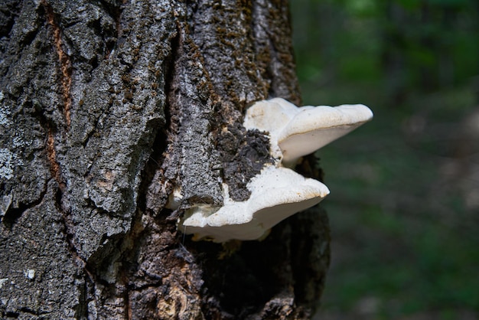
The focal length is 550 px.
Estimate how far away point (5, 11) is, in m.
0.401
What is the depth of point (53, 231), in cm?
39.3
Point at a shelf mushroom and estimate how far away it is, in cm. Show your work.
Pixel: (276, 177)
Endpoints: (212, 239), (357, 104)
Apparent size = √((357 − 212)² + (239 − 104)²) = 198 px
Physical size ≈ 15.0 cm
Depth = focal length × physical size / apparent size = 550 × 15.0 / 198 = 41.7 cm
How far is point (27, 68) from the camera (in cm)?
39.3
